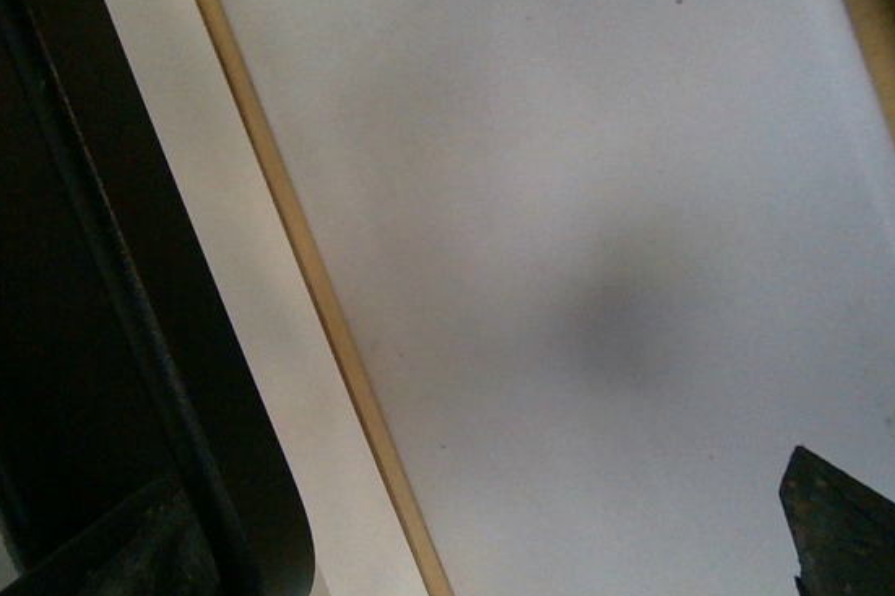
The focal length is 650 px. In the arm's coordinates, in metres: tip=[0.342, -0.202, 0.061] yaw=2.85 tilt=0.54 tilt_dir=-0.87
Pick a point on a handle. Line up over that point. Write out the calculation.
Handle: at (174, 348)
Where the gripper would land: (645, 320)
Gap right in the image ≈ -0.034 m
Gap up in the image ≈ 0.021 m (measured parallel to the ground, though from here the point appears below the landing spot)
Image right, in the arm's axes = (cos(yaw), sin(yaw)) = (cos(2.85), sin(2.85)) = (-0.958, 0.287)
Image up, in the arm's axes = (-sin(yaw), cos(yaw)) = (-0.287, -0.958)
Move = gap right · image right + gap up · image up = -0.034 · (-0.958, 0.287) + 0.021 · (-0.287, -0.958) = (0.027, -0.030) m
Goal = tip + move = (0.342, -0.202) + (0.027, -0.030) = (0.369, -0.232) m
Length of the move = √(0.027² + (-0.030)²) = 0.040 m
Lined up already (within 0.02 m)? 0.040 ≥ 0.02, so no
